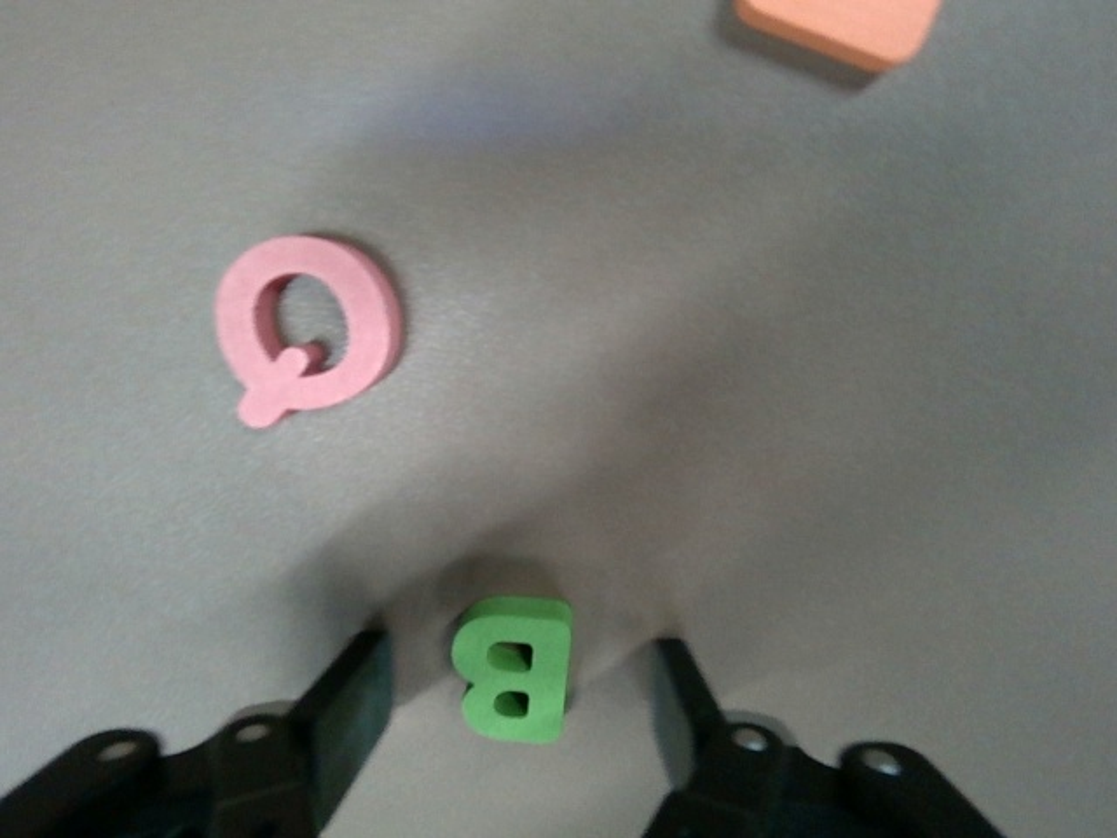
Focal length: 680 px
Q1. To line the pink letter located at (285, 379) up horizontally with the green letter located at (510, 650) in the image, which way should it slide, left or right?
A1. right

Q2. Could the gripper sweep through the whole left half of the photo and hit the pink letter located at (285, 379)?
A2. yes

